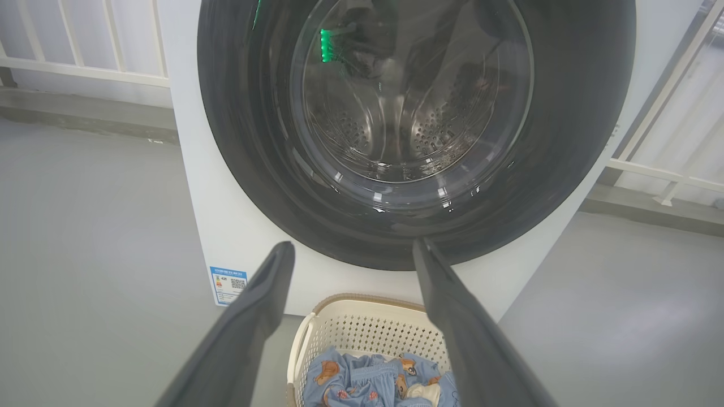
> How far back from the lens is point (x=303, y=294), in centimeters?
Roughly 54.6 centimeters.
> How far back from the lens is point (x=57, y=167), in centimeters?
Roughly 94.7 centimeters.
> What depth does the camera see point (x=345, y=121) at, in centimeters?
Roughly 40.2 centimeters.
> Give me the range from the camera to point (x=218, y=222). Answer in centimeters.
Roughly 45.1 centimeters.
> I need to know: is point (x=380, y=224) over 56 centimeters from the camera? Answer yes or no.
No.
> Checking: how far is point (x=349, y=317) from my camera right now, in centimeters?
Roughly 52.3 centimeters.
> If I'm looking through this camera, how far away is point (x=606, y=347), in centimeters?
Roughly 67.4 centimeters.
